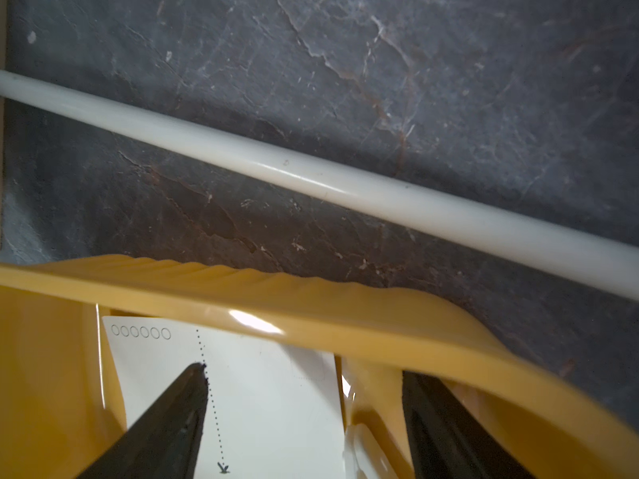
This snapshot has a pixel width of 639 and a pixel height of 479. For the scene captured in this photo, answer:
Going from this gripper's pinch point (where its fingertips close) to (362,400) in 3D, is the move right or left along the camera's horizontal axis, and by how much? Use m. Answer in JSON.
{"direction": "right", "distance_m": 0.025}

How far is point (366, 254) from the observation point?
0.115 m

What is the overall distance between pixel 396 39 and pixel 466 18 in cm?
2.3

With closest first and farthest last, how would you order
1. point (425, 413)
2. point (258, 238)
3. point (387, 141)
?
point (425, 413)
point (387, 141)
point (258, 238)

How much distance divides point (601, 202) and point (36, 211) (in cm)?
29.3

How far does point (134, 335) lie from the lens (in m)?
0.147

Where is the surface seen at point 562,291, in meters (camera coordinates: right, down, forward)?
(0.084, 0.017, 0.100)

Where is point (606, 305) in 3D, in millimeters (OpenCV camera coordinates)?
(96, 21, 98)

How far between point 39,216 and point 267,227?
17.1 cm

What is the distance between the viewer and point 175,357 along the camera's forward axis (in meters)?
0.142

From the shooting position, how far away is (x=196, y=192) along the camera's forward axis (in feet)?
0.435

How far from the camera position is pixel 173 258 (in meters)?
0.143

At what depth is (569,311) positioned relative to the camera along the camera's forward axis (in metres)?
0.101

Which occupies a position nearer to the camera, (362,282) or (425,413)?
(425,413)

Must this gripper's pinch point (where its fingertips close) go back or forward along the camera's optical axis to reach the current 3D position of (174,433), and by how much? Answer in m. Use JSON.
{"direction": "back", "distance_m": 0.023}

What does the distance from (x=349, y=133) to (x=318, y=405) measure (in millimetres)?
113

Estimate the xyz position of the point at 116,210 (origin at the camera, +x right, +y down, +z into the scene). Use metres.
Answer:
(-0.119, -0.016, 0.148)

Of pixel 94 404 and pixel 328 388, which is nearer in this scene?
pixel 328 388

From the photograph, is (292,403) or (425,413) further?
(292,403)

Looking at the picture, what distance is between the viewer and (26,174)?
165 millimetres

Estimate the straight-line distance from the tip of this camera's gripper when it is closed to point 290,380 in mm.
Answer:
34

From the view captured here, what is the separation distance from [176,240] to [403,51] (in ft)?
0.438

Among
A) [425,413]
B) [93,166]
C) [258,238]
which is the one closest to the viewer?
[425,413]

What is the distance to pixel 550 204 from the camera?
0.320 feet

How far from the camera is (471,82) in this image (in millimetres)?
98

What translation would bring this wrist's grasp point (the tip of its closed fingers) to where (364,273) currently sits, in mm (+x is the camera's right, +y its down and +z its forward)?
(25, -35, 20)

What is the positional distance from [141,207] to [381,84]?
0.445 ft
